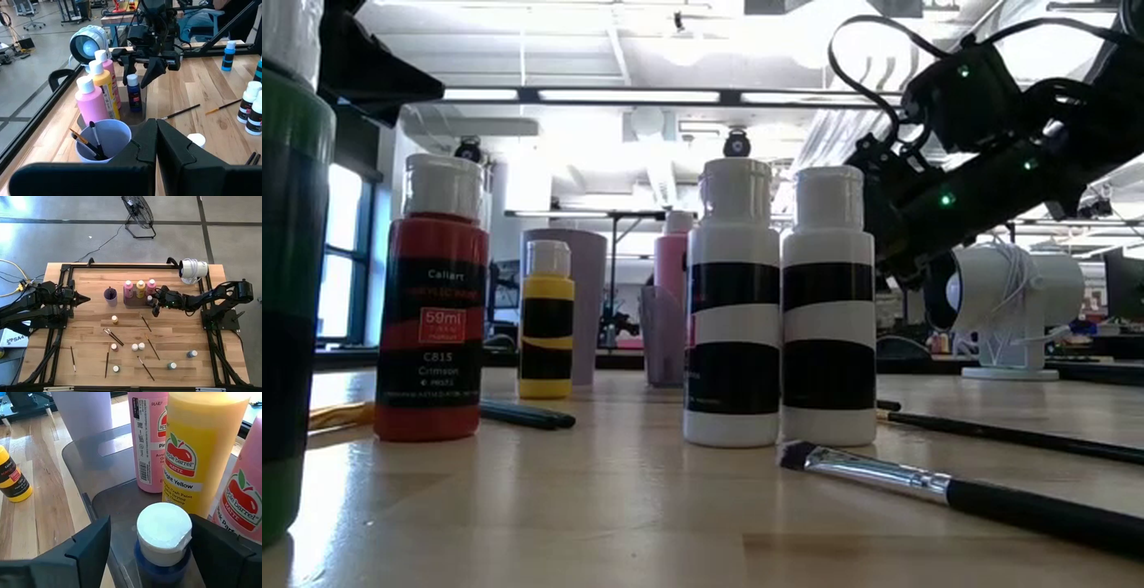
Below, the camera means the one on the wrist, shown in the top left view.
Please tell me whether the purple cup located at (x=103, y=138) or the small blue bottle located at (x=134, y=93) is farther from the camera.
small blue bottle

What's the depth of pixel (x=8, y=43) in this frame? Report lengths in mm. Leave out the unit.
4040

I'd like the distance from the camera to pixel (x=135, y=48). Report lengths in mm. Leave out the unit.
459

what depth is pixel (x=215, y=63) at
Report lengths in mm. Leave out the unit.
675

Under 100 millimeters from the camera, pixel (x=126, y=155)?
Yes

